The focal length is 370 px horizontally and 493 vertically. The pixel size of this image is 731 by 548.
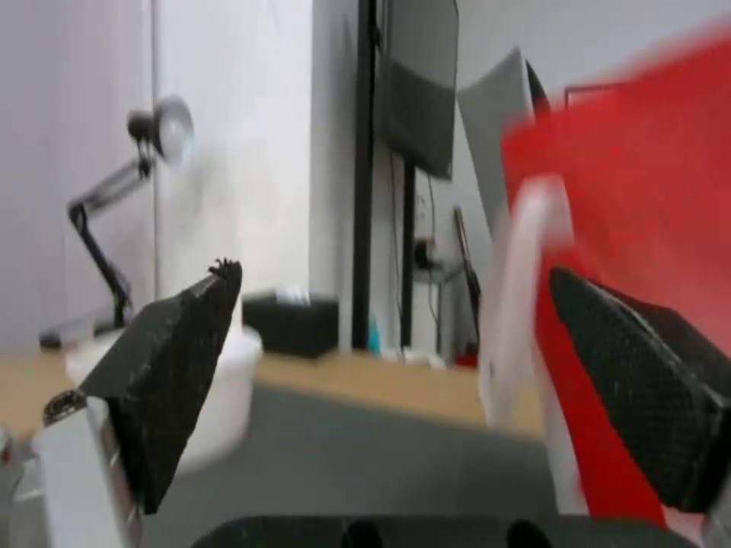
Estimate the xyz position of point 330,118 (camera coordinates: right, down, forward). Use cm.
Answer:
(-9.7, -31.8, 103.3)

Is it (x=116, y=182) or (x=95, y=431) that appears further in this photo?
(x=116, y=182)

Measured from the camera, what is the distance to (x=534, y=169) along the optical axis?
22.7 centimetres

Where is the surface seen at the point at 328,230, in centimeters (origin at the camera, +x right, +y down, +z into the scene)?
(-10.6, -8.6, 106.5)

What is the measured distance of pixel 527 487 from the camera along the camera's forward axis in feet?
1.42

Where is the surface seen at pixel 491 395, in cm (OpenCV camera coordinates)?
(8.8, 6.5, 25.9)

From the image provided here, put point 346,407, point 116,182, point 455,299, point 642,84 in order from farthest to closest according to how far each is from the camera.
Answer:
point 455,299 > point 116,182 > point 346,407 > point 642,84

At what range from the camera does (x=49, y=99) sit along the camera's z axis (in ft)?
3.94

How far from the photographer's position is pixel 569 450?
22.5cm

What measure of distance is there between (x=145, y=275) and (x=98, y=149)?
349 mm

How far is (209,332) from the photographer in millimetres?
104

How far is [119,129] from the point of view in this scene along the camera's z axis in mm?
1142

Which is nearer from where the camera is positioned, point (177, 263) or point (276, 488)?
point (276, 488)

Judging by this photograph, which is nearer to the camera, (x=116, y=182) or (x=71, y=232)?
(x=116, y=182)

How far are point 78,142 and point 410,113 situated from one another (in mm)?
1067

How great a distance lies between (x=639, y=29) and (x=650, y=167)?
3.25 metres

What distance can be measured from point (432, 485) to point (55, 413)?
1.387 ft

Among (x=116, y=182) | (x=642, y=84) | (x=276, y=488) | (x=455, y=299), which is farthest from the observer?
(x=455, y=299)

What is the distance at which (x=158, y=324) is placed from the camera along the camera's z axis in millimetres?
89

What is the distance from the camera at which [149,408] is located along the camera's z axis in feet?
0.25

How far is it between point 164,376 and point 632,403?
10.7 cm

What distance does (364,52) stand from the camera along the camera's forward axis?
0.97m

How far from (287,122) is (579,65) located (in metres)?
2.66
